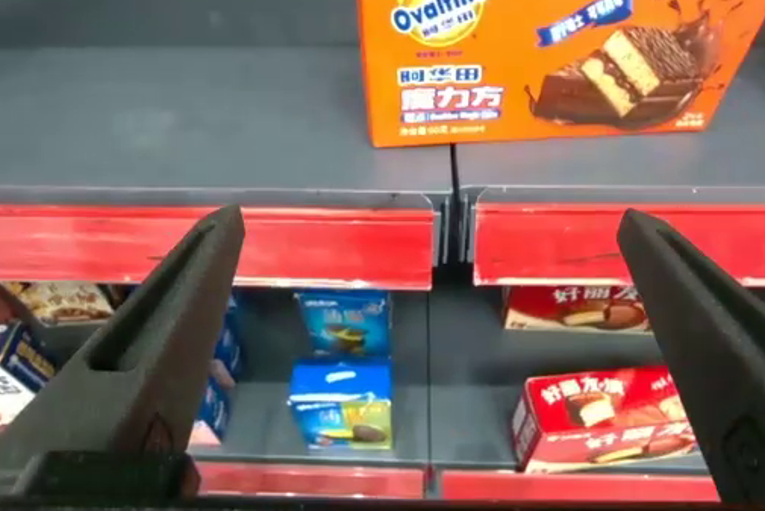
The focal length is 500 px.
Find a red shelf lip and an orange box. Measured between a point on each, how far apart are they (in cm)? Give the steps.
Red shelf lip: at (326, 246), depth ~ 24.0 cm
Orange box: at (559, 49), depth ~ 22.0 cm
Difference in the image plane ~ 13.9 cm
Depth difference = 24.0 - 22.0 = 2.0 cm
Total distance = sqrt(difference in the image plane**2 + depth difference**2) = sqrt(13.9**2 + 2.0**2) = 14.0 cm
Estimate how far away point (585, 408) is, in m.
0.464
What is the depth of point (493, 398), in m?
0.584
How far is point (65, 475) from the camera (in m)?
0.060
